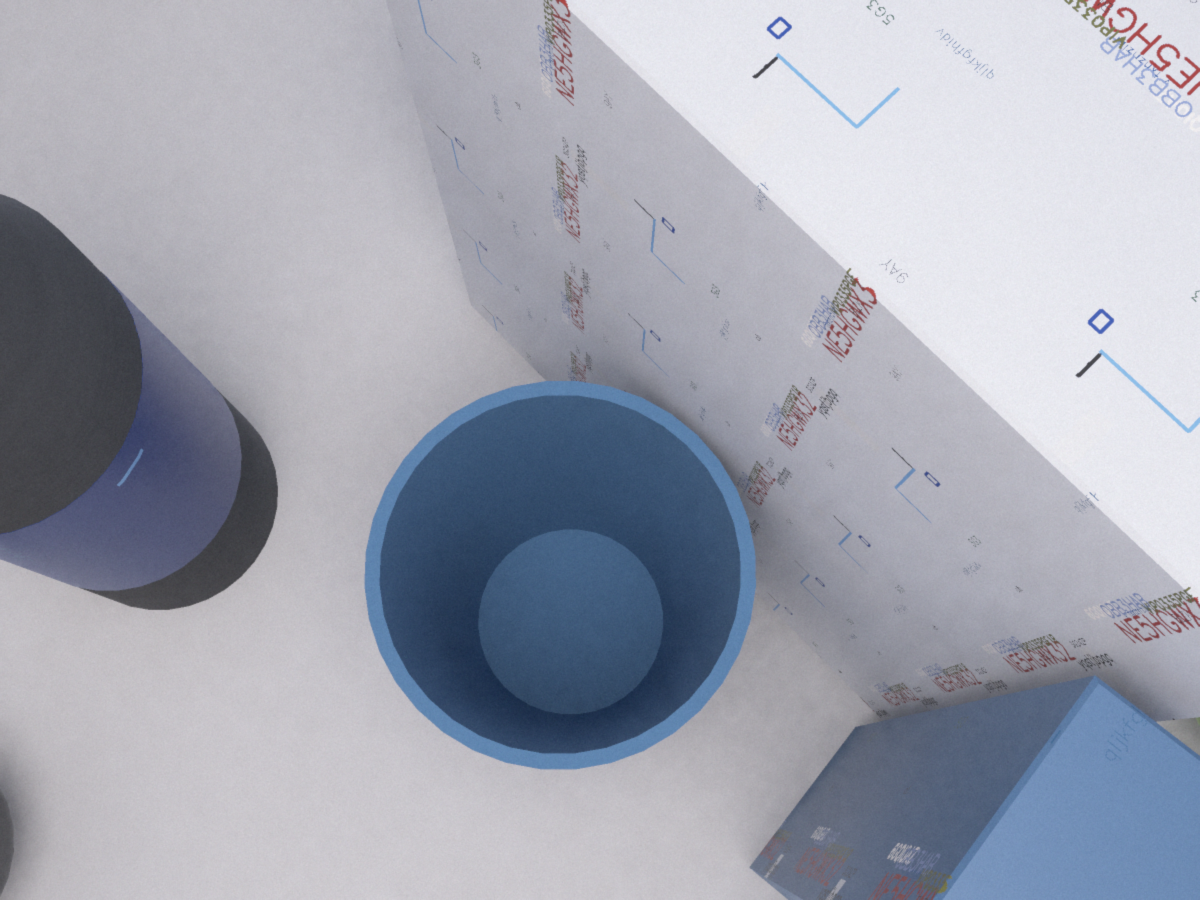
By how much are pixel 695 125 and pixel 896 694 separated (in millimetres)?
191

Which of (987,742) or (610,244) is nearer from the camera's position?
(987,742)

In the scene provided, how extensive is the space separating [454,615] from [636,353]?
0.09 m

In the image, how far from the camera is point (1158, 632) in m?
0.18

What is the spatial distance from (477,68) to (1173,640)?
0.13m

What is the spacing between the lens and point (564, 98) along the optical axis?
0.671 ft

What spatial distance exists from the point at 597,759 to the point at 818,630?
0.305 feet

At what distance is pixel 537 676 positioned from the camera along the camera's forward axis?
366mm

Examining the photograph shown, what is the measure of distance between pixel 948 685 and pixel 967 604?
5.6cm

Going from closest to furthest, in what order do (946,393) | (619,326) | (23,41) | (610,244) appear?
(946,393), (610,244), (619,326), (23,41)

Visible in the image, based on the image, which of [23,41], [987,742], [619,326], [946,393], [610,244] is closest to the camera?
[946,393]

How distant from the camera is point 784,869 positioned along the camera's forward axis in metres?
0.30

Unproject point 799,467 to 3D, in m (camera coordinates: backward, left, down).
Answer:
(-0.251, -0.035, 0.003)

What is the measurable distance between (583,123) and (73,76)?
0.851 ft

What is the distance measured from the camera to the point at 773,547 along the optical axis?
31.6cm

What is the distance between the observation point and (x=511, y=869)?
1.177ft

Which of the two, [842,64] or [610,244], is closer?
[842,64]

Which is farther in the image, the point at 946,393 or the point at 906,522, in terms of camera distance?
the point at 906,522

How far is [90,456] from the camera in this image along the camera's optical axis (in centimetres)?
25.6

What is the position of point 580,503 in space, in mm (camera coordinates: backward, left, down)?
(-353, 5, 13)

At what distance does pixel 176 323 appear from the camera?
0.39 metres

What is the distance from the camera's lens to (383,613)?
27.8 centimetres

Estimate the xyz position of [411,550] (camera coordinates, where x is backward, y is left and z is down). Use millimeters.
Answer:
(-301, 40, 21)
